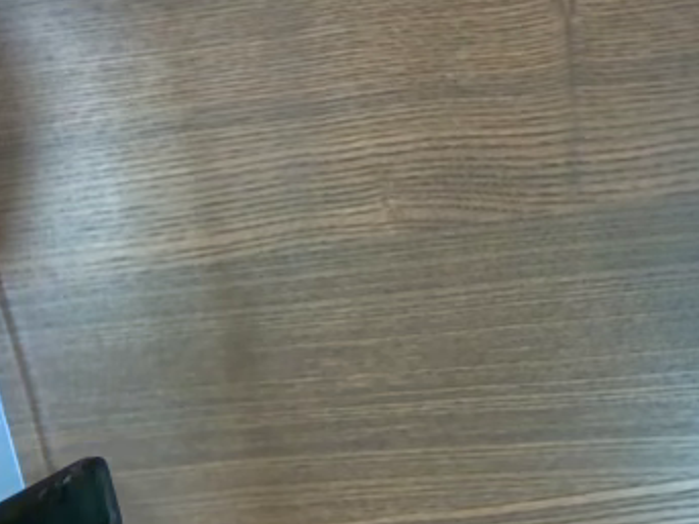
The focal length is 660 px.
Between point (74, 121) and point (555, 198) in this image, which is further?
point (74, 121)

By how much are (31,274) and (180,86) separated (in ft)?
0.319

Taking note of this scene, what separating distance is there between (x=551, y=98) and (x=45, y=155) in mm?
196

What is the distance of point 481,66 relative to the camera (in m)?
0.242

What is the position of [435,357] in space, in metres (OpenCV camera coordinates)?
(0.035, 0.038, 0.264)

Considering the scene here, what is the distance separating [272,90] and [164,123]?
0.144ft

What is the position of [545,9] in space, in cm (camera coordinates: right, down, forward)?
(7.2, -9.4, 23.5)

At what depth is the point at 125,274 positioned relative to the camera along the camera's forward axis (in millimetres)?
278

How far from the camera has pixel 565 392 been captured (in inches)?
10.16

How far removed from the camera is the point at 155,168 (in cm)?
26.9

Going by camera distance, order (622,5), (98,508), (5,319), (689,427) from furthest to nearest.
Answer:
1. (5,319)
2. (689,427)
3. (622,5)
4. (98,508)

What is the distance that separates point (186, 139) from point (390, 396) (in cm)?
12.8

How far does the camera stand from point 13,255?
0.284m

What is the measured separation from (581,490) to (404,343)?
9.6 cm

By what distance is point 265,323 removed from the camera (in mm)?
273

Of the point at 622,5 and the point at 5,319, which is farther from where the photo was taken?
the point at 5,319

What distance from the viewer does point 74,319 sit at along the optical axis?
0.935 feet

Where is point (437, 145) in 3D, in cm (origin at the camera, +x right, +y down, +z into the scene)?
(3.4, -4.4, 25.0)

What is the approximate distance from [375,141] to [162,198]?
3.41 inches

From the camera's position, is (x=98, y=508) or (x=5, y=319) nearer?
(x=98, y=508)

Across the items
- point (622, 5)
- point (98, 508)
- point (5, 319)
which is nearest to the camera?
point (98, 508)

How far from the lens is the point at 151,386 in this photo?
0.285 m

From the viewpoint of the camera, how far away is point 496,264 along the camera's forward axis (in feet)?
0.832
